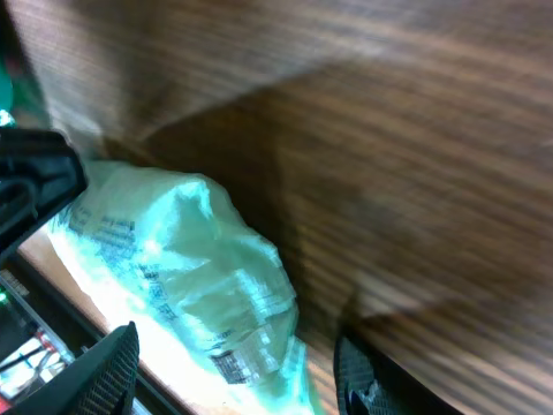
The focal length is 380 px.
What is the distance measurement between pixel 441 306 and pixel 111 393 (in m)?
0.07

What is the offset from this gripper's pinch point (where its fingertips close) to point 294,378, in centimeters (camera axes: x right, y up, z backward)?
(1.5, -1.1, -0.7)

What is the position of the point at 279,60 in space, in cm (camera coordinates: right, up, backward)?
(0.0, 2.5, -6.4)

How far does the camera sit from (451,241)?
65 millimetres

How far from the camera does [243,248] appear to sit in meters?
0.09

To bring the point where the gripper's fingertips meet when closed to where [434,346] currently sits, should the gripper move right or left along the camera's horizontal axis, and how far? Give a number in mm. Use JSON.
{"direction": "right", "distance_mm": 43}

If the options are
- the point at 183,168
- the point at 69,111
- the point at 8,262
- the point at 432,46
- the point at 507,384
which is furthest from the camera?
the point at 8,262

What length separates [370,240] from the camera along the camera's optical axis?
7.5 centimetres

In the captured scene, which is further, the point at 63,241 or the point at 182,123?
the point at 63,241

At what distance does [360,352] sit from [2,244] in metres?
0.10

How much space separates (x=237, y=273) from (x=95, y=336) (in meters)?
0.26

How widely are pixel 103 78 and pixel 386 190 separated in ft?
0.27

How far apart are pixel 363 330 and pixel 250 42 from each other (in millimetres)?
69

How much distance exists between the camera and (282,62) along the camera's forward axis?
6.4 cm

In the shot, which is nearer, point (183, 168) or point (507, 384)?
point (507, 384)

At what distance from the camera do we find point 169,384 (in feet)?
0.81

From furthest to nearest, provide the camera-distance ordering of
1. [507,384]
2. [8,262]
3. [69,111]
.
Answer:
[8,262]
[69,111]
[507,384]

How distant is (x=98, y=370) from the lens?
0.216ft

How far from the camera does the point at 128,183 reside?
0.10 metres

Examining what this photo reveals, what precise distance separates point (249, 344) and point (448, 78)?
0.07 metres

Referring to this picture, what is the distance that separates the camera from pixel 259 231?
0.310 feet

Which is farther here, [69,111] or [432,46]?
[69,111]

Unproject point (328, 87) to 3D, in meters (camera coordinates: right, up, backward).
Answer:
(0.008, 0.020, -0.062)

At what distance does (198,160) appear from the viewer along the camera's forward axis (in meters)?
0.09

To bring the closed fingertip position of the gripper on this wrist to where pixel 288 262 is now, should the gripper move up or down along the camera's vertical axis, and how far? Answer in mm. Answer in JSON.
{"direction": "up", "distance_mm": 21}

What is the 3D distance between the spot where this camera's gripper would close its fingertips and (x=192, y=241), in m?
0.03

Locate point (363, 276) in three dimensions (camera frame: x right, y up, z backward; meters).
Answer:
(0.018, -0.015, -0.081)
